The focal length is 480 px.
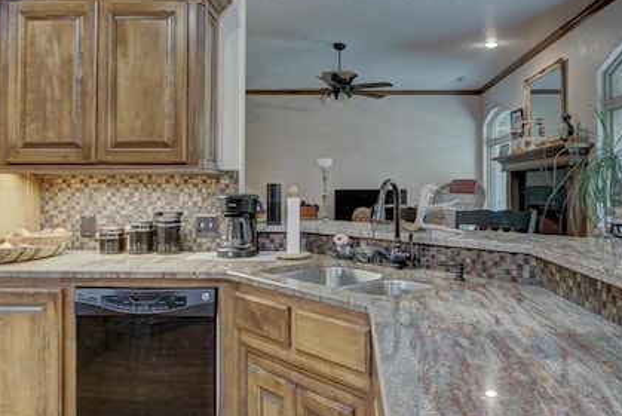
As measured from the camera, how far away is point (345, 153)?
8.22m

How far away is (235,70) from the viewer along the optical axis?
2.85 metres

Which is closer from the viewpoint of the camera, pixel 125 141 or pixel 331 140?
pixel 125 141

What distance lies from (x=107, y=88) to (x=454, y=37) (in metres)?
3.83

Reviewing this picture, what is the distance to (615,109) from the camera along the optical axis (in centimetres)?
395

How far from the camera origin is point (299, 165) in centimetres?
834

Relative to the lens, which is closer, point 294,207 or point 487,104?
point 294,207

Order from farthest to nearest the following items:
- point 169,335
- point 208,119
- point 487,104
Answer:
1. point 487,104
2. point 208,119
3. point 169,335

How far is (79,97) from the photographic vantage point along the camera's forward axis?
2514mm

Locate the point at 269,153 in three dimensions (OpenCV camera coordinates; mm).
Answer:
(-680, -941, 8376)

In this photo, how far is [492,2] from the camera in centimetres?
402

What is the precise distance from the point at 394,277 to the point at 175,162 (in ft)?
4.06

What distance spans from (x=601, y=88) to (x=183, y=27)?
141 inches

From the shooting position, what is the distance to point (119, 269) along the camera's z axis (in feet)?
7.38

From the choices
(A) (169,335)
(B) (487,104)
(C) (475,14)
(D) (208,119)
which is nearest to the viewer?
(A) (169,335)

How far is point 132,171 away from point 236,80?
31.1 inches

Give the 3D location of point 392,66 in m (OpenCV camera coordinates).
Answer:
(1.12, -1.93, 6.40)

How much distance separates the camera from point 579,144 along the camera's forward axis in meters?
4.14

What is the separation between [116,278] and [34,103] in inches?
40.0

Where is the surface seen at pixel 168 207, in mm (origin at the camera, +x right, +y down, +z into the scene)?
(-800, -9, 2874)

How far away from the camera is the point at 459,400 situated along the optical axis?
84cm

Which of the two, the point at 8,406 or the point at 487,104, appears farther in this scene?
the point at 487,104

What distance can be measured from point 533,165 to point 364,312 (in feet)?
14.2
